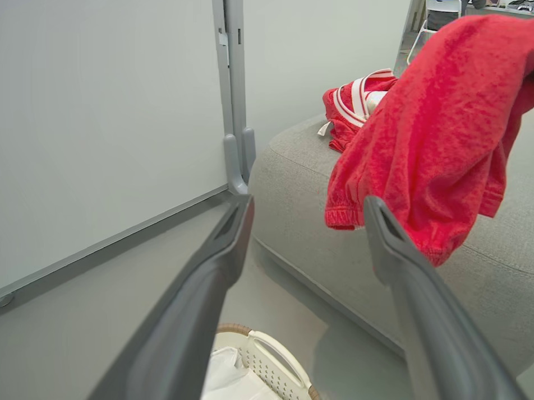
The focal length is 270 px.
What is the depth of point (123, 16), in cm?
47.7
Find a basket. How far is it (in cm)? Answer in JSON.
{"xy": [267, 358], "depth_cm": 39.9}
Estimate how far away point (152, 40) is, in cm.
53.0
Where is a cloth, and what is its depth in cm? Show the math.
Position in the image: (424, 159)
Edges: (382, 100), (508, 154)
Span in pixels = √((508 − 382)² + (154 − 100)²) = 137 px
True span ≈ 9.2 cm
Distance from the camera = focal length × true span / span in pixels = 270 × 9.2 / 137 = 18.1 cm
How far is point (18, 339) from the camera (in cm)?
49.0
